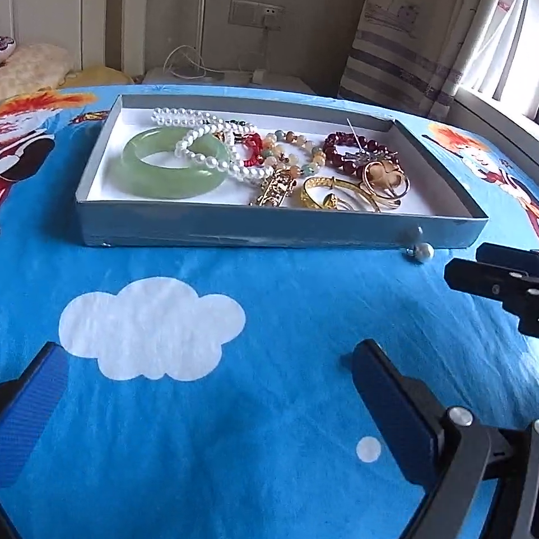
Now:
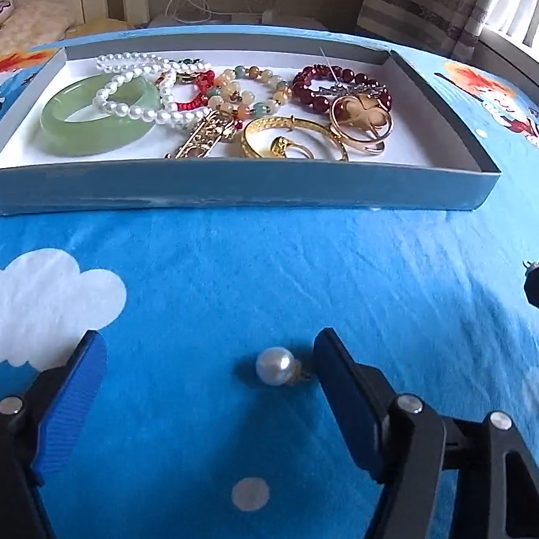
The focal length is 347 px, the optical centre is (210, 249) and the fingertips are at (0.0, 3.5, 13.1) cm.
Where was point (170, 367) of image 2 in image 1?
[293, 365]
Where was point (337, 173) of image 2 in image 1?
[376, 222]
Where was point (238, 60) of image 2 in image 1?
[274, 124]
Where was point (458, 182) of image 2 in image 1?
[458, 227]
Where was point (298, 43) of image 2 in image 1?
[321, 112]
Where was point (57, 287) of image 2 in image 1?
[180, 309]
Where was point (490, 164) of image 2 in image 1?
[479, 211]
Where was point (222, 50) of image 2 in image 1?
[257, 114]
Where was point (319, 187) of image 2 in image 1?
[365, 233]
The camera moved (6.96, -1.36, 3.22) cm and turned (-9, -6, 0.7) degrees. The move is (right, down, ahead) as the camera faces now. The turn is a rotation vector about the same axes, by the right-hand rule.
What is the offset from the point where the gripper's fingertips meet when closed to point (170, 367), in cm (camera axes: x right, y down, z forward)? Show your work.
In image 1: (293, 365)
Lens distortion: small
Corrected for the turn = (293, 365) rotated by (9, 6, -0.7) degrees = (330, 308)
Disparity in x = 330 - 170 = 160 px
Pixels from centre = 330 - 210 = 120 px
Depth = (focal length * move right - pixels from centre * move ahead) / disparity = (347 * 6.96 - 120 * 3.22) / 160 = (2415.12 - 386.4) / 160 = 2028.72 / 160 = 12.7 cm
Right of the camera: about -1.6 cm
Down from the camera: about 4.5 cm
From the fingertips = (right, down, depth) - fingertips = (-1.6, 4.5, 12.7) - (0.0, 3.5, 13.1) = (-1.6, 1.0, -0.4) cm
Between the fingers? yes
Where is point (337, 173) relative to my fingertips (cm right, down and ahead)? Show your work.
In image 1: (376, 222)
Lens distortion: too large to triangulate
Depth by eye: about 14.4 cm
Right of the camera: about 5.6 cm
Down from the camera: about -3.3 cm
From the fingertips = (right, down, depth) - fingertips = (5.6, -3.3, 14.4) - (0.0, 3.5, 13.1) = (5.6, -6.8, 1.3) cm
Between the fingers? no
